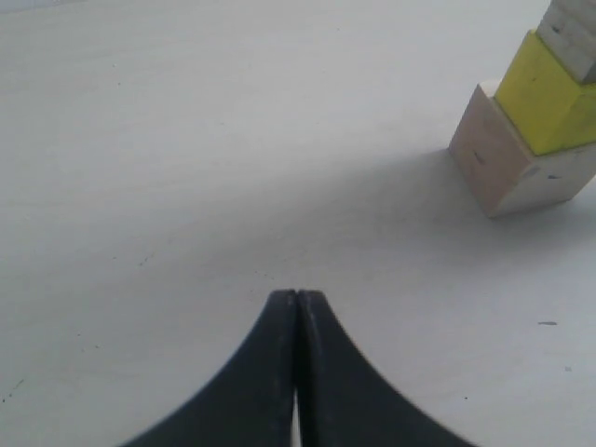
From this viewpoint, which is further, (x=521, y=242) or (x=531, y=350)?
(x=521, y=242)

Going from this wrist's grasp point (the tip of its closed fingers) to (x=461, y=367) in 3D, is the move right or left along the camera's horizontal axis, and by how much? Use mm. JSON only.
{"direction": "right", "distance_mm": 113}

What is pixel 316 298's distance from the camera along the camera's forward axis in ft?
0.370

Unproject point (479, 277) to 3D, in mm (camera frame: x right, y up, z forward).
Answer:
(141, -58, 356)

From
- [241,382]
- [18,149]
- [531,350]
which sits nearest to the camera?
[241,382]

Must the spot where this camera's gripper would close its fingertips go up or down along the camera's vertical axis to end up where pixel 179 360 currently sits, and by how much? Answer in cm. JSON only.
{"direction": "down", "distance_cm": 7.9}

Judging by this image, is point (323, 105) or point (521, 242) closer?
point (521, 242)

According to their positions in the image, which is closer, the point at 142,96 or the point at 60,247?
the point at 60,247

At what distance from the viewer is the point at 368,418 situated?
0.214 ft

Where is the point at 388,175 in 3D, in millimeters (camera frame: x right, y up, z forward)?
(82, 24, 407)

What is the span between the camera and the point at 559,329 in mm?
335

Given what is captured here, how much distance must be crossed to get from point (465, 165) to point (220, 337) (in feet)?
0.816

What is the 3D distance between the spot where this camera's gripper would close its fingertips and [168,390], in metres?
0.231

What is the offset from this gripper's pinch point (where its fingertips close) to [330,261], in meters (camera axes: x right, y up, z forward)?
(0.025, -0.015, 0.243)

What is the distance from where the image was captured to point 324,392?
0.073 m

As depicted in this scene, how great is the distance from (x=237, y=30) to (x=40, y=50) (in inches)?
8.27

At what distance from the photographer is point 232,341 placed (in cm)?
32.9

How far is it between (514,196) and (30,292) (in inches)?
14.83

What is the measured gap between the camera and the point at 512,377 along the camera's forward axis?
31.7cm

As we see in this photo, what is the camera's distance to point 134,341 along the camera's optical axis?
329 millimetres

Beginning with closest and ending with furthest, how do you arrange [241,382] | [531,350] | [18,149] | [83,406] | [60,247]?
[241,382]
[83,406]
[531,350]
[60,247]
[18,149]

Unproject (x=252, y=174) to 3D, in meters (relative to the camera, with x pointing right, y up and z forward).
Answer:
(-0.038, 0.025, 0.407)

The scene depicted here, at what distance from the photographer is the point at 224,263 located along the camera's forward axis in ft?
1.185

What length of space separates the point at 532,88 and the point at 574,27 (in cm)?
4.8

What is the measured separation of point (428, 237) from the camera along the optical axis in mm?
374

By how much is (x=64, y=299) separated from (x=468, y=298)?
0.992 ft

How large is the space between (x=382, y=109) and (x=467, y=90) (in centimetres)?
9.1
